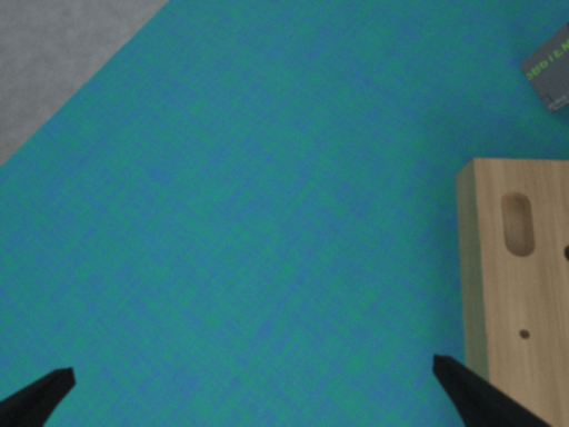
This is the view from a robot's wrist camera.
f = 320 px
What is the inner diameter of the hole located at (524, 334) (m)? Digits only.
0.005
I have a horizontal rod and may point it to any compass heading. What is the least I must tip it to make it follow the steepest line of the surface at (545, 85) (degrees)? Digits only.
70
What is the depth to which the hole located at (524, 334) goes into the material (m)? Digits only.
0.004
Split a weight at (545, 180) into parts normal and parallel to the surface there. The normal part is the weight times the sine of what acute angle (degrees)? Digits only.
90
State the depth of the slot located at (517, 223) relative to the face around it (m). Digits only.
0.008
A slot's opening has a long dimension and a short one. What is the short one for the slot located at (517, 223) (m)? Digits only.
0.015
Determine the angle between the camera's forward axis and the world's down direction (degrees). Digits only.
17
